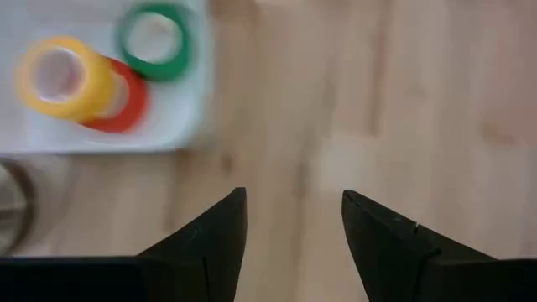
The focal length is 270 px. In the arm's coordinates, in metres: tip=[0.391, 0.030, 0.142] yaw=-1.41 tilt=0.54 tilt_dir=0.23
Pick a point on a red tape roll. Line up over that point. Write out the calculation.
Red tape roll: pixel (116, 124)
Going straight down, the gripper lands at: (288, 204)
Offset right in the image ≈ -0.145 m
Offset up in the image ≈ 0.066 m
Image right, in the arm's axes = (cos(yaw), sin(yaw)) = (cos(-1.41), sin(-1.41)) = (0.160, -0.987)
Image up, in the arm's axes = (-sin(yaw), cos(yaw)) = (0.987, 0.160)
Move = offset right × image right + offset up × image up = -0.145 × (0.160, -0.987) + 0.066 × (0.987, 0.160) = (0.042, 0.154) m
Target = tip + move = (0.391, 0.030) + (0.042, 0.154) = (0.433, 0.184) m
Length of the move = √(0.042² + 0.154²) = 0.160 m
Lined up before the move (within 0.02 m)? 0.160 ≥ 0.02, so no
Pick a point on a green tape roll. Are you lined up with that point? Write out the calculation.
Green tape roll: pixel (161, 66)
Going straight down, the gripper lands at: (288, 204)
Offset right in the image ≈ -0.105 m
Offset up in the image ≈ 0.112 m
Image right, in the arm's axes = (cos(yaw), sin(yaw)) = (cos(-1.41), sin(-1.41)) = (0.160, -0.987)
Image up, in the arm's axes = (-sin(yaw), cos(yaw)) = (0.987, 0.160)
Move = offset right × image right + offset up × image up = -0.105 × (0.160, -0.987) + 0.112 × (0.987, 0.160) = (0.094, 0.122) m
Target = tip + move = (0.391, 0.030) + (0.094, 0.122) = (0.485, 0.152) m
Length of the move = √(0.094² + 0.122²) = 0.154 m
Lined up (within 0.02 m)? 0.154 ≥ 0.02, so no
